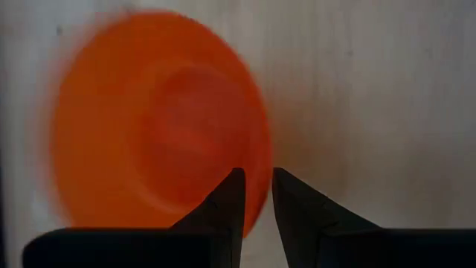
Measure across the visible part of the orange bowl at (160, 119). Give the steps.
Real span ~ 11.9 cm
Edge pixels: (53, 115), (269, 128)
Apparent span = sqrt((269 - 53)**2 + (128 - 115)**2) = 216 px
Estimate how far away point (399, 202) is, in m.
0.117
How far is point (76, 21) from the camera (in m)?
0.184
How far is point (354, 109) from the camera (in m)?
0.121
